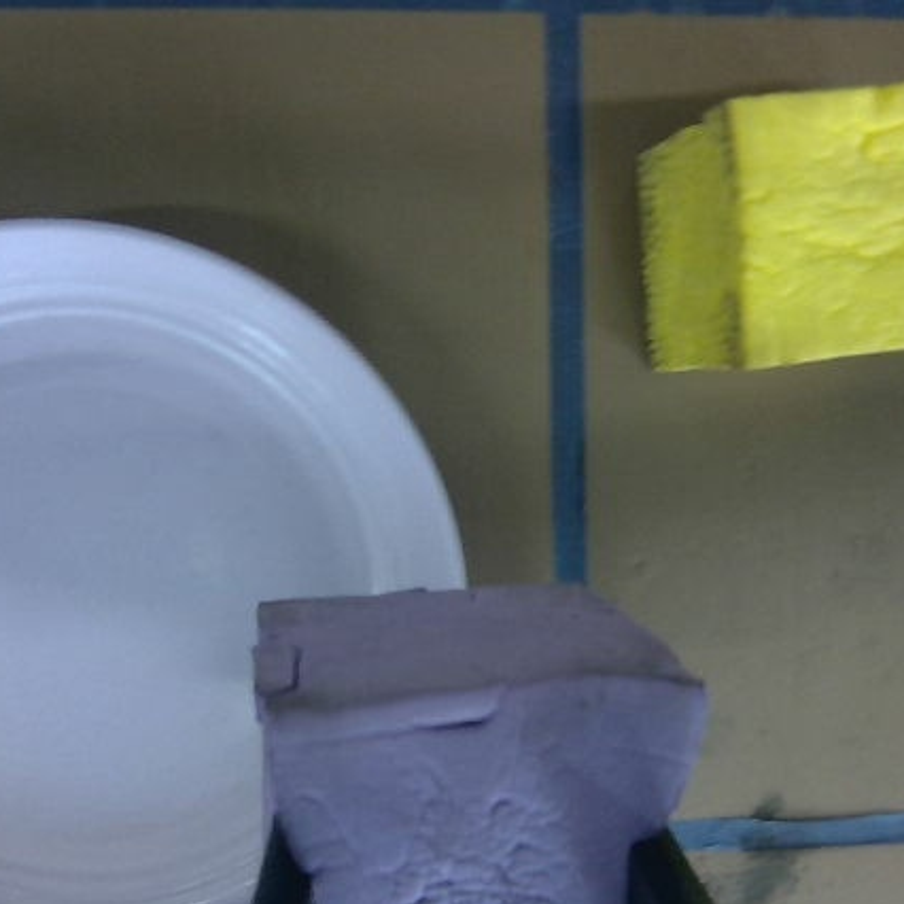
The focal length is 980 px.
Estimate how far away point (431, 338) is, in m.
0.269
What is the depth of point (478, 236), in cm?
26.7
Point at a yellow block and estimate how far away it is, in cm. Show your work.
Position in the image: (826, 223)
Endpoints: (810, 93), (837, 354)
Span in pixels = √((837 - 810)² + (354 - 93)²) = 262 px
Real span ≈ 5.7 cm
Depth = focal length × real span / span in pixels = 980 × 5.7 / 262 = 21.3 cm
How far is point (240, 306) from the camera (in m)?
0.244
